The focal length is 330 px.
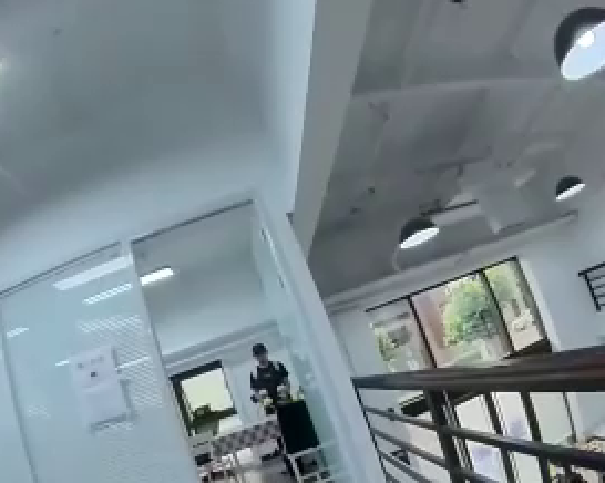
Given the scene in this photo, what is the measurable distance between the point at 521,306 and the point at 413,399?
112.61 inches

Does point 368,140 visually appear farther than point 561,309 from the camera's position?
No

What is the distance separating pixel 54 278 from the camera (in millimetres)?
1907

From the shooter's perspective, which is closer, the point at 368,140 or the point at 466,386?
the point at 466,386

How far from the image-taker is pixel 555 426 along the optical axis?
16.514 ft

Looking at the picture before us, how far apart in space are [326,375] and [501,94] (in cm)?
406.9

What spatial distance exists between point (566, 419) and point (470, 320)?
292.3 centimetres

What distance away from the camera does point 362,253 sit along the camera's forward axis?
5020 millimetres

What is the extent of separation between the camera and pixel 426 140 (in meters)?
4.282

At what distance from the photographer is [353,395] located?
1.786 metres

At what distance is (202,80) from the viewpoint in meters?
2.563

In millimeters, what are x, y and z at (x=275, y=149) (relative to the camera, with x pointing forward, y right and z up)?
(2253, -168, 612)

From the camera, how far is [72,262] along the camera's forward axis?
195.6cm

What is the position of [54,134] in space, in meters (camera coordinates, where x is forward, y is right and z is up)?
(2.290, -1.921, 0.954)

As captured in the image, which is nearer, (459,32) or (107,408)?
(107,408)

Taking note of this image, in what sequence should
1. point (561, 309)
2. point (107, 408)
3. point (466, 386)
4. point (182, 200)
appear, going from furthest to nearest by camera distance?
point (561, 309) > point (182, 200) > point (107, 408) > point (466, 386)

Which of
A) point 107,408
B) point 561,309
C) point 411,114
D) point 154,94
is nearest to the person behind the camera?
point 107,408

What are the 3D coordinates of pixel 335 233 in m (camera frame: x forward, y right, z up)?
(5.080, 0.495, 0.120)

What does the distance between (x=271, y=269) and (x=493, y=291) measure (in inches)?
201.71

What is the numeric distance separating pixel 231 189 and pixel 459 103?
3.104 m

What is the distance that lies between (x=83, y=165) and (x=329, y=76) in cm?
197.5

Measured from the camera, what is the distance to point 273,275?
7.343ft

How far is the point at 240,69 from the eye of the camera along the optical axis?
2411 millimetres
